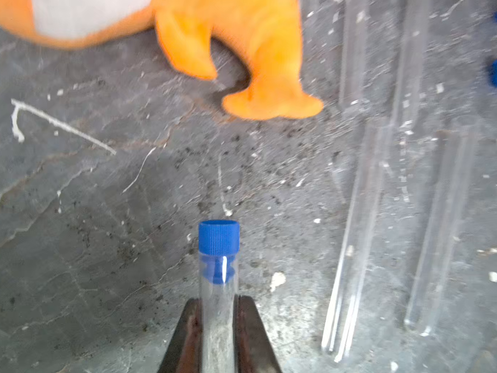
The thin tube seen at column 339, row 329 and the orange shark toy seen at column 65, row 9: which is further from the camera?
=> I think the thin tube.
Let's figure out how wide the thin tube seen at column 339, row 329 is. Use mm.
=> About 20 millimeters.
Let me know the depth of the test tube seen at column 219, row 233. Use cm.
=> That's 8.9 centimeters.
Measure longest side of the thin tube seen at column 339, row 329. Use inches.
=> Approximately 6.0 inches.
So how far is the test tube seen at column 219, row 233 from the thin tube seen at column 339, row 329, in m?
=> I get 0.123 meters.
